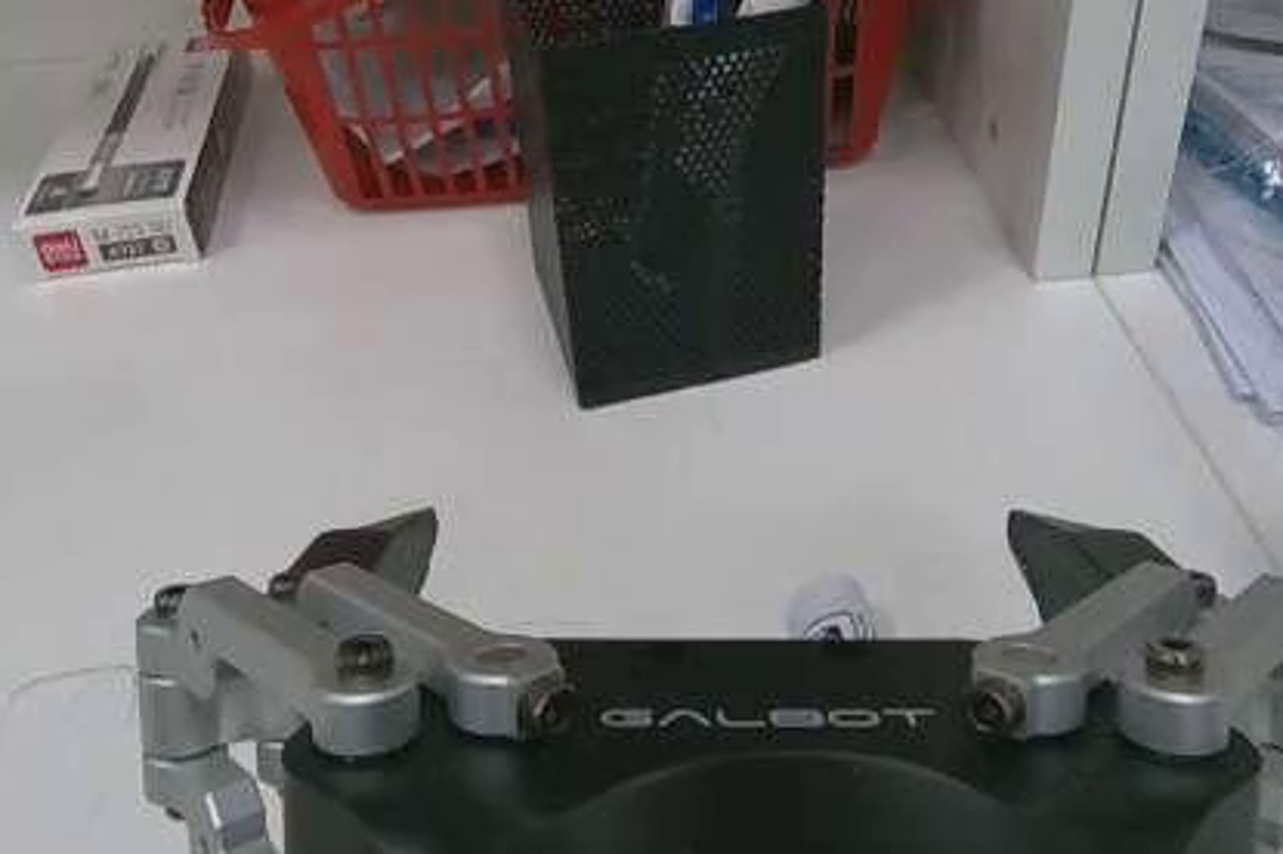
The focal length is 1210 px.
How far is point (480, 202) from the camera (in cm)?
42.6
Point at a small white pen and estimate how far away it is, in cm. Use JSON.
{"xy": [833, 608], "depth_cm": 26.6}
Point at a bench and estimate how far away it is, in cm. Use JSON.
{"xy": [63, 527], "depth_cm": 31.3}
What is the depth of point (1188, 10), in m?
0.325
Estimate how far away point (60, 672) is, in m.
0.275
